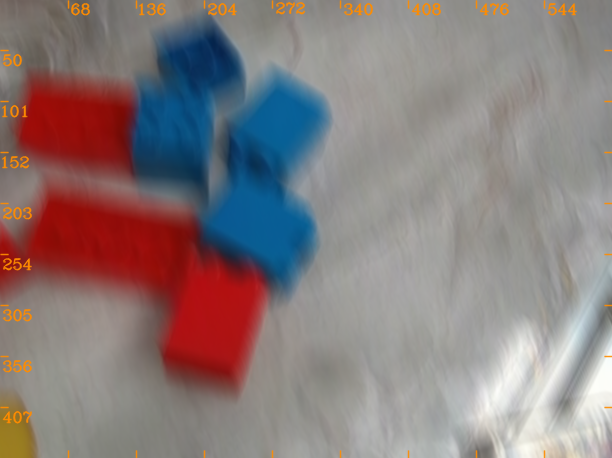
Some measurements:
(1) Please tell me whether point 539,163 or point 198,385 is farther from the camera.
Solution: Point 539,163.
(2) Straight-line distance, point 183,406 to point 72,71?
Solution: 172 mm.
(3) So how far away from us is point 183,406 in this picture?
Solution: 245 mm.
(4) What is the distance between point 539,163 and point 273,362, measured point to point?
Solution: 179 mm.
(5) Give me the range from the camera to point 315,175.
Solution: 296 mm.
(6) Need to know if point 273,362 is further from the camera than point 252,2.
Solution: No.
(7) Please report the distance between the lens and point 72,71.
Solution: 298 mm.
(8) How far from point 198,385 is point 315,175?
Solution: 113 mm.
